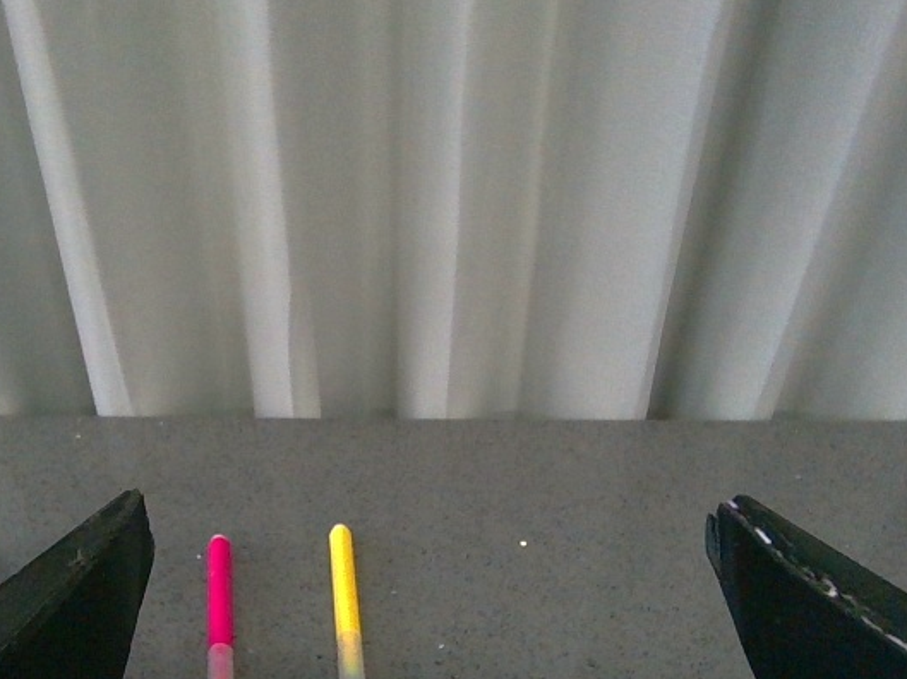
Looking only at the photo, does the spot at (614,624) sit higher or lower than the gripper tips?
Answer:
Lower.
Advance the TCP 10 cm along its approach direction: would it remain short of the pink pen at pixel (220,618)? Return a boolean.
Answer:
True
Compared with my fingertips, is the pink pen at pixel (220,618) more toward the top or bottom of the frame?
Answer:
Bottom.
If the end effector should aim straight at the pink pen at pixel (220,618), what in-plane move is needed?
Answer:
Left 10 cm; down 29 cm.
